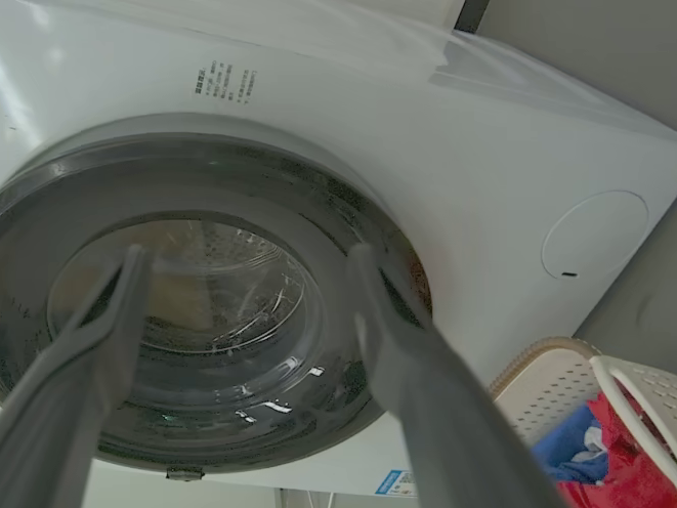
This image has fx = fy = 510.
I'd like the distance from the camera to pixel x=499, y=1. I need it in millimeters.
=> Around 963 millimeters.
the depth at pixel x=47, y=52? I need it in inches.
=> Somewhere near 13.9 inches.
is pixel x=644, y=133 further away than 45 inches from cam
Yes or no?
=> No
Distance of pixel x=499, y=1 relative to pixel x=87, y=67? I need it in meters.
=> ~0.828 meters
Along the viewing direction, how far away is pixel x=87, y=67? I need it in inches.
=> Approximately 14.4 inches.
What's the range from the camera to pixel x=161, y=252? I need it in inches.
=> It's 19.9 inches away.
